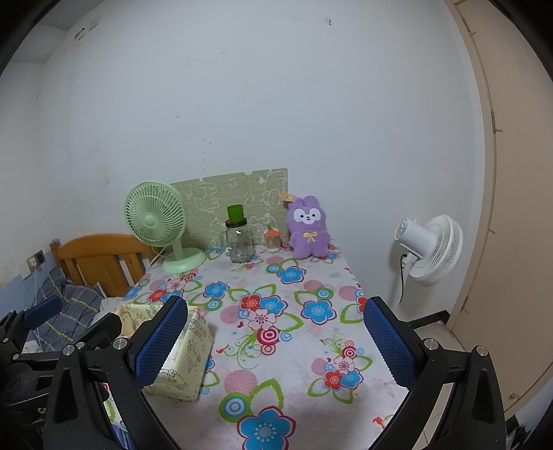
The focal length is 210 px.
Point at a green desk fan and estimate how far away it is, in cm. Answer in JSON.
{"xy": [157, 225], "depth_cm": 56.9}
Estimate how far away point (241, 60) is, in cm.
57.2
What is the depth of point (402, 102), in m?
0.617
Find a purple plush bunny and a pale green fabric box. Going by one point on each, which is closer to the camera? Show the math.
Purple plush bunny: pixel (309, 227), depth ≈ 69.0 cm
Pale green fabric box: pixel (179, 352), depth ≈ 25.9 cm
Compare the depths: 25.9 < 69.0
Closer to the camera: pale green fabric box
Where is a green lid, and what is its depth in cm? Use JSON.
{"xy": [235, 213], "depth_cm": 66.5}
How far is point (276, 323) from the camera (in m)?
0.439
